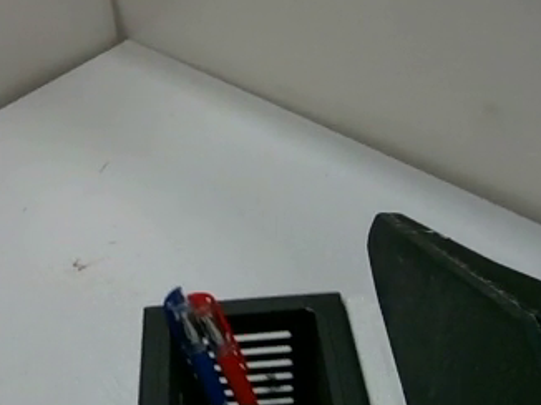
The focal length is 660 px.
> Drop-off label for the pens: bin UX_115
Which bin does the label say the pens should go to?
Bin UX_115
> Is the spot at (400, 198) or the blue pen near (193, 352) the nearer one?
the blue pen near (193, 352)
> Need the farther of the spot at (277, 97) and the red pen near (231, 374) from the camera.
the spot at (277, 97)
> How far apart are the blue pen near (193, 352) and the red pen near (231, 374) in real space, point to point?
0.023 metres
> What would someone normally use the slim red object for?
Writing or drawing
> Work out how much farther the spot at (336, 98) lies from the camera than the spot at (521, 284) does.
0.551 metres
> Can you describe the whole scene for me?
A black container with a slotted base sits on a white surface, with a blue pen and a red pen leaning together in it. A dark, flat-sided piece, probably part of the gripper, comes in from the right. Plain pale walls meet in a corner behind, and the white surface has a few small marks on it.
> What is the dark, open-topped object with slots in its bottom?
It is a black plastic tray or basket with a slotted base.
